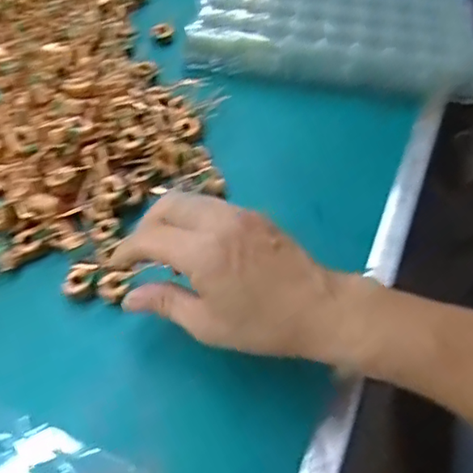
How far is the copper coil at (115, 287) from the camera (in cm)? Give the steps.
Edge pixels: (96, 287), (130, 287)
Actual size ≈ 2.3 cm
Apparent size = 130 − 96 = 34 px
Focal length ≈ 580 px
Distance from the camera = focal length × actual size / apparent size = 580 × 2.3 / 34 = 39.2 cm
